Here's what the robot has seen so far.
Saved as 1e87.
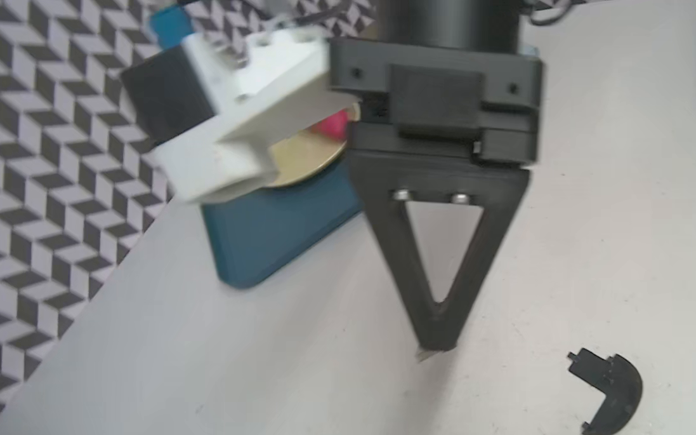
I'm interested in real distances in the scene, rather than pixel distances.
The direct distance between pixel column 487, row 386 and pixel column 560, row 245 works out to 11.9 centimetres.
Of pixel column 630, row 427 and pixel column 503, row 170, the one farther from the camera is pixel column 630, row 427.
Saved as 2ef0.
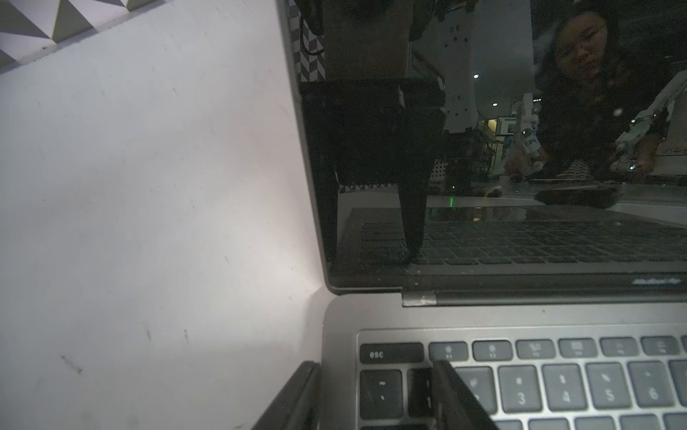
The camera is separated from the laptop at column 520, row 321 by 11.0 centimetres.
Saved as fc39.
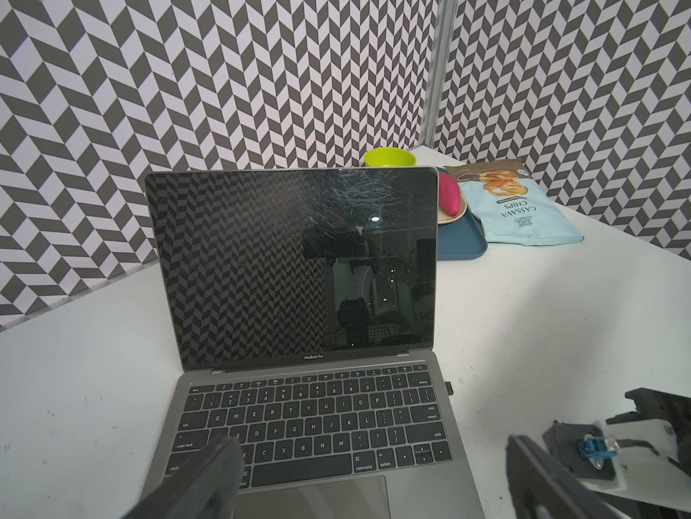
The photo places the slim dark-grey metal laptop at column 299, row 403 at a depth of 31.3 centimetres.
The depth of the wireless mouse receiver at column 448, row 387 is 33.3 centimetres.
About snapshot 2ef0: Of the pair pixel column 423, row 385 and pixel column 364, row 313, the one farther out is pixel column 364, row 313.
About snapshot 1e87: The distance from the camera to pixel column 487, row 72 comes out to 13.3 centimetres.
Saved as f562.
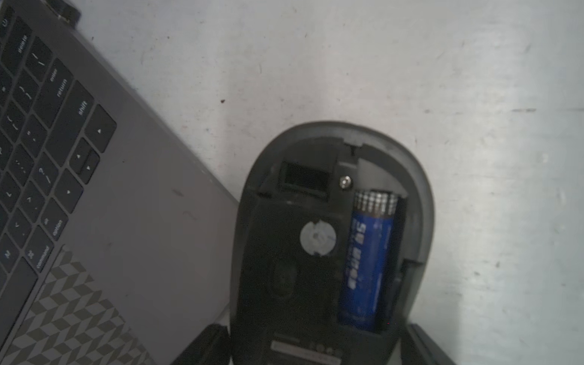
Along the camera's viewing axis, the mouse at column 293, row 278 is 8.2 centimetres out.
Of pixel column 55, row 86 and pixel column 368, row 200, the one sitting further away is pixel column 55, row 86.
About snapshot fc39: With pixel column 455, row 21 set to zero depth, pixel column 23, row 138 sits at -37.8 centimetres.
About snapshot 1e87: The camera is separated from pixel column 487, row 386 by 26.7 centimetres.
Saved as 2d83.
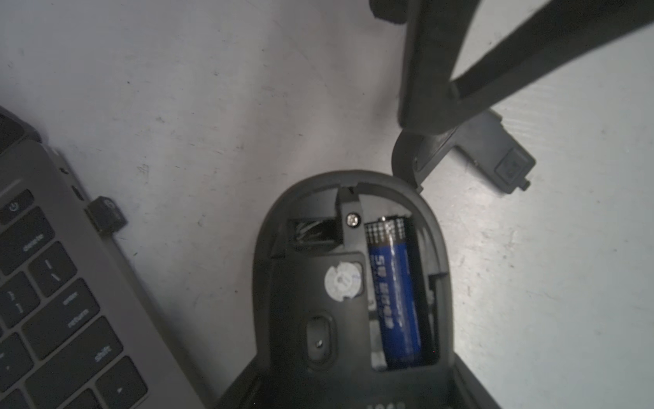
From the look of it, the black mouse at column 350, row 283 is 8.4 centimetres from the camera.
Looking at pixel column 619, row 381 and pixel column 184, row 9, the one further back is pixel column 184, row 9.
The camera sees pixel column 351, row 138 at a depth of 11.9 centimetres.
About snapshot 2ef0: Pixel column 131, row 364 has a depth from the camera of 10.5 centimetres.
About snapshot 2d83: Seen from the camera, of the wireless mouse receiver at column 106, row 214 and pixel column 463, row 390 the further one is the wireless mouse receiver at column 106, row 214.
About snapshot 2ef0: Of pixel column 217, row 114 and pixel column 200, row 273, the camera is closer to pixel column 200, row 273.
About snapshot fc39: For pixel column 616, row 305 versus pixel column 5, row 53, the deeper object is pixel column 616, row 305.
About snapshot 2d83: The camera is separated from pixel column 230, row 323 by 11.5 centimetres.
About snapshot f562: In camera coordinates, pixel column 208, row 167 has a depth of 11.8 centimetres.
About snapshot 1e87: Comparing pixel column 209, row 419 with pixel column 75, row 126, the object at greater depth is pixel column 75, row 126.
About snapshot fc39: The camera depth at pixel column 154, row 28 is 37.9 centimetres.
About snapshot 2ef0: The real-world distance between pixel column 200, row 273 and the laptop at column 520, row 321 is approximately 15.1 centimetres.
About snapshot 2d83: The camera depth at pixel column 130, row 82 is 13.0 centimetres.
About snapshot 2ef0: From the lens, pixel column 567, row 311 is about 11.3 centimetres away.
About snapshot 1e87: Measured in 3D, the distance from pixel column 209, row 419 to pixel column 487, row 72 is 34.3 centimetres.
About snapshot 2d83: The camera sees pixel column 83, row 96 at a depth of 13.1 centimetres.
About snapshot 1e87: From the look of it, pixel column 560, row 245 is 30.3 centimetres from the camera.
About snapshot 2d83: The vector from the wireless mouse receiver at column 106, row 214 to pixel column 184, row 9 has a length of 10.1 centimetres.
